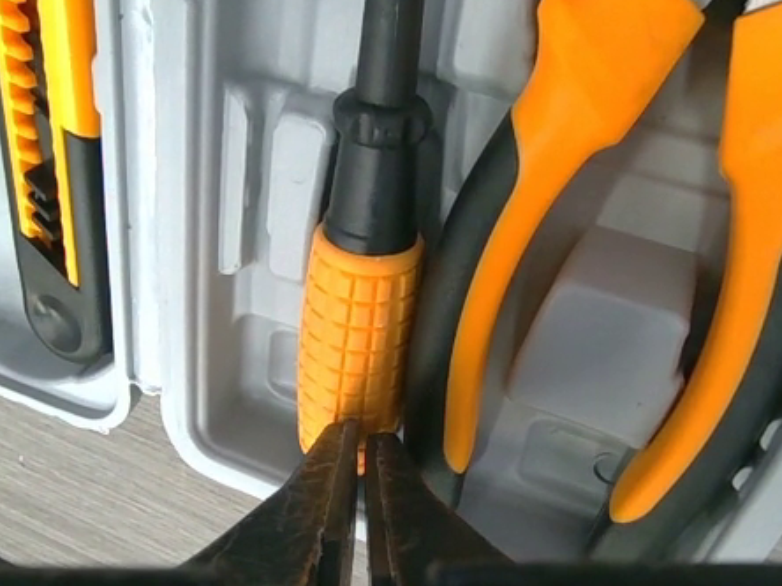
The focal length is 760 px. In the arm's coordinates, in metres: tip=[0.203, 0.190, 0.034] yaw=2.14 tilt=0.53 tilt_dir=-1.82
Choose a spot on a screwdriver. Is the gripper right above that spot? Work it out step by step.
Screwdriver: at (360, 308)
Where the gripper would land: (403, 380)
Gap right in the image: about 0.003 m
Gap up in the image: about 0.031 m
Image right, in the arm's axes = (cos(yaw), sin(yaw)) = (cos(2.14), sin(2.14)) = (-0.539, 0.842)
Image up, in the arm's axes = (-sin(yaw), cos(yaw)) = (-0.842, -0.539)
Move = gap right * image right + gap up * image up = 0.003 * (-0.539, 0.842) + 0.031 * (-0.842, -0.539) = (-0.028, -0.014) m
Target = tip + move = (0.203, 0.190) + (-0.028, -0.014) = (0.175, 0.176) m
Length of the move = sqrt((-0.028)^2 + (-0.014)^2) = 0.031 m
Lined up (within 0.02 m)? 0.031 >= 0.02, so no
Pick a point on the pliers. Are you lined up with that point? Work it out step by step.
Pliers: at (541, 162)
Where the gripper would land: (403, 380)
Gap right in the image: about 0.030 m
Gap up in the image: about 0.058 m
Image right, in the arm's axes = (cos(yaw), sin(yaw)) = (cos(2.14), sin(2.14)) = (-0.539, 0.842)
Image up, in the arm's axes = (-sin(yaw), cos(yaw)) = (-0.842, -0.539)
Move = gap right * image right + gap up * image up = 0.030 * (-0.539, 0.842) + 0.058 * (-0.842, -0.539) = (-0.065, -0.006) m
Target = tip + move = (0.203, 0.190) + (-0.065, -0.006) = (0.138, 0.184) m
Length of the move = sqrt((-0.065)^2 + (-0.006)^2) = 0.065 m
Lined up (within 0.02 m)? 0.065 >= 0.02, so no
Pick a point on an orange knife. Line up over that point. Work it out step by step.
Orange knife: at (37, 108)
Where the gripper would land: (403, 380)
Gap right in the image: about -0.067 m
Gap up in the image: about 0.058 m
Image right, in the arm's axes = (cos(yaw), sin(yaw)) = (cos(2.14), sin(2.14)) = (-0.539, 0.842)
Image up, in the arm's axes = (-sin(yaw), cos(yaw)) = (-0.842, -0.539)
Move = gap right * image right + gap up * image up = -0.067 * (-0.539, 0.842) + 0.058 * (-0.842, -0.539) = (-0.013, -0.088) m
Target = tip + move = (0.203, 0.190) + (-0.013, -0.088) = (0.190, 0.102) m
Length of the move = sqrt((-0.013)^2 + (-0.088)^2) = 0.089 m
Lined up already (within 0.02 m)? 0.089 >= 0.02, so no
